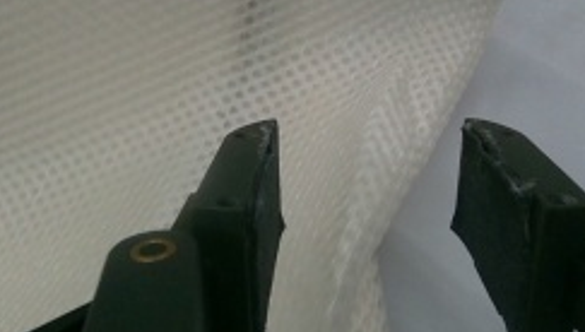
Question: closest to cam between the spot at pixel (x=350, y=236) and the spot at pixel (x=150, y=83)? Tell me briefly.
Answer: Going with the spot at pixel (x=350, y=236).

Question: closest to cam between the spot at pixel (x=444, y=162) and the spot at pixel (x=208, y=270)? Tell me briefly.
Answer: Going with the spot at pixel (x=208, y=270).

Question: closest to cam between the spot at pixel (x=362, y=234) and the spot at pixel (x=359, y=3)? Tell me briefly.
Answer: Going with the spot at pixel (x=362, y=234).

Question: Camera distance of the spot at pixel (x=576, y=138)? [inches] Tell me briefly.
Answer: 5.7 inches.

